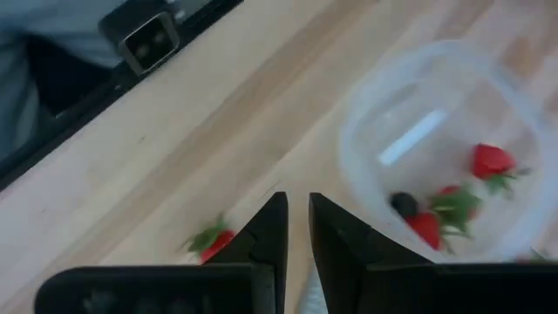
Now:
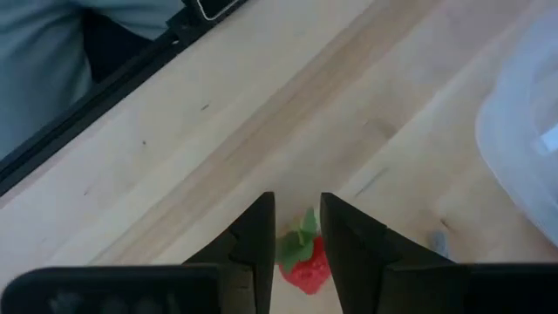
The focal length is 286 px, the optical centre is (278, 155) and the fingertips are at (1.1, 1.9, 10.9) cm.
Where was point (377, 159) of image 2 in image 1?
[274, 173]
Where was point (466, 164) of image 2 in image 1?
[334, 176]
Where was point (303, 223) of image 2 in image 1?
[215, 223]
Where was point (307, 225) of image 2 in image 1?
[217, 224]
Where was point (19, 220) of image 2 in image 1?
out of view
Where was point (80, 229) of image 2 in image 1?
[36, 244]
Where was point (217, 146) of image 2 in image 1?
[151, 170]
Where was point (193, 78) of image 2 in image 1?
[132, 116]
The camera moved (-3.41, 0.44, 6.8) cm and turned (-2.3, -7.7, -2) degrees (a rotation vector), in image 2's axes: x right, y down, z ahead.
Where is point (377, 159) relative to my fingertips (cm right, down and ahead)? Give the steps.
Same point in image 1: (274, 173)
Lens distortion: small
Without the rotation = (274, 173) rotated by (2.3, 7.7, 2) degrees = (312, 162)
Disparity in x = 312 − 377 = -65 px
Pixels from centre = 312 − 278 = 34 px
Depth = (focal length × move right − pixels from centre × move ahead) ÷ disparity = (286 × (-3.41) − 34 × 6.8) ÷ (-65) = (-975.26 − 231.2) ÷ (-65) = -1206.46 ÷ (-65) = 18.6 cm
Right of the camera = (x − centre x) × depth ÷ focal length = (377 − 278) × 18.6 ÷ 286 = 6.4 cm
Down from the camera = (y − centre y) × depth ÷ focal length = (159 − 155) × 18.6 ÷ 286 = 0.3 cm
Offset = (right, down, depth) − fingertips = (6.4, 0.3, 18.6) − (1.1, 1.9, 10.9) = (5.3, -1.6, 7.7) cm
If I closed now, would that point be between the fingertips? no
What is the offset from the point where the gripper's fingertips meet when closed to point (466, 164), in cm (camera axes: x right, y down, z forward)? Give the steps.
Same point in image 1: (334, 176)
Lens distortion: small
Without the rotation = (334, 176) rotated by (2.3, 7.7, 2) degrees = (374, 168)
Disparity in x = 374 − 466 = -92 px
Pixels from centre = 374 − 278 = 96 px
Depth = (focal length × move right − pixels from centre × move ahead) ÷ disparity = (286 × (-3.41) − 96 × 6.8) ÷ (-92) = (-975.26 − 652.8) ÷ (-92) = -1628.06 ÷ (-92) = 17.7 cm
Right of the camera ≈ 11.8 cm
Down from the camera ≈ 0.6 cm
Offset = (right, down, depth) − fingertips = (11.8, 0.6, 17.7) − (1.1, 1.9, 10.9) = (10.7, -1.3, 6.8) cm
If I closed now, would that point be between the fingertips? no
